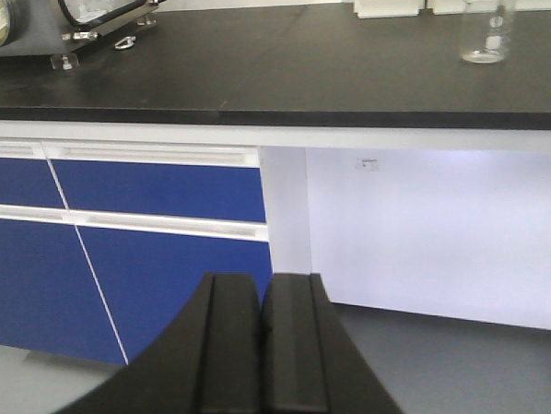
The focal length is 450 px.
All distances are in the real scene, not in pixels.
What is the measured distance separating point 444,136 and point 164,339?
1.805 ft

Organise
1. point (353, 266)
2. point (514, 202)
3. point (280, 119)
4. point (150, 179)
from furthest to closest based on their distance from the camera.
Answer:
point (353, 266) > point (514, 202) > point (150, 179) > point (280, 119)

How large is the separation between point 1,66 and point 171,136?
0.557 meters

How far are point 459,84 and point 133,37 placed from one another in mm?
753

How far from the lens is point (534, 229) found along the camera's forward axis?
39.57 inches

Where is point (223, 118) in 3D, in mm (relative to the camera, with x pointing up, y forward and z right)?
(126, 639, -74)

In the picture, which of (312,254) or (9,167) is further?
(312,254)

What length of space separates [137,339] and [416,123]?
2.415 ft

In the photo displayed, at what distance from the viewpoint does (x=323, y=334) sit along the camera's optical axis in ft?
0.305

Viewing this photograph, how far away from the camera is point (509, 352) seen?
1.103 metres

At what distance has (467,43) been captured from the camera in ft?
2.269

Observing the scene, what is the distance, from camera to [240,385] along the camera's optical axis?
80 mm

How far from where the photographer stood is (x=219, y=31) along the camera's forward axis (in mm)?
1052

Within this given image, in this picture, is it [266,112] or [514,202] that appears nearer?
[266,112]

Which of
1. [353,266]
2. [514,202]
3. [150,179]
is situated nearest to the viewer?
[150,179]

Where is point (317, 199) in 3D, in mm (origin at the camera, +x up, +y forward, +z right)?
(19, 1132, 104)

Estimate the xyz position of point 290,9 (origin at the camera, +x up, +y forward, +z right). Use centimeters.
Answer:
(52.0, 118.6, 4.0)

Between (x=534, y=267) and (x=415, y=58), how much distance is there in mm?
608

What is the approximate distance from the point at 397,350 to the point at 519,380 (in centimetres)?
26.1

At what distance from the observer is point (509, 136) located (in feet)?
1.834

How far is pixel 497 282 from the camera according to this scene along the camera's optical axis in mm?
1101

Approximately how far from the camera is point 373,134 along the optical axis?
1.952 feet

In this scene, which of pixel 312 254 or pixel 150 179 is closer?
pixel 150 179
